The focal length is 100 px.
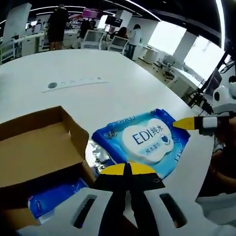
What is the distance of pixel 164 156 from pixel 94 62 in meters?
0.63

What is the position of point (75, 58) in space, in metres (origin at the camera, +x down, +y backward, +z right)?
(-0.389, -0.564, -0.291)

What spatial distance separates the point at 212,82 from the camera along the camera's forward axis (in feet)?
1.62

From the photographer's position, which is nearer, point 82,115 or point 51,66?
point 82,115

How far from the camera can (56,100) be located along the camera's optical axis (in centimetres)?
29.5

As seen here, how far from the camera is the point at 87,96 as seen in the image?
0.35m

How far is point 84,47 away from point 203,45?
15.433 feet

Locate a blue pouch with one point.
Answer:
(53, 194)

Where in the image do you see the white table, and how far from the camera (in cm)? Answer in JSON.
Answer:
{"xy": [129, 79], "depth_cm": 54.2}

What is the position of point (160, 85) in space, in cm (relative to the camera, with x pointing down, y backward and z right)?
(-22.0, -62.9, 27.7)

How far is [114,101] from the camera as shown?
14.50 inches

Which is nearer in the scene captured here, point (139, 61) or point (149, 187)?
point (149, 187)

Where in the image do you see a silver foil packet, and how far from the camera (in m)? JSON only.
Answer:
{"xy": [99, 155], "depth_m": 0.223}

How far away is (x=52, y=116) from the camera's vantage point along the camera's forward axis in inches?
8.41

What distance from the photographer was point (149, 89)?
0.53m

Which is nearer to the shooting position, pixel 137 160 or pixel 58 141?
pixel 137 160

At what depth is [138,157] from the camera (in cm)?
13.3

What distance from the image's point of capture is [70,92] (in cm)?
33.7

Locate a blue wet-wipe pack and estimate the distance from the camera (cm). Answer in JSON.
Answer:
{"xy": [144, 140], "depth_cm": 15.5}

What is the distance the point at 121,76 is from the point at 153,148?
471 mm

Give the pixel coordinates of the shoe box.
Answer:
(27, 148)

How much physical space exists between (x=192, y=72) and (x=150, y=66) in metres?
1.97
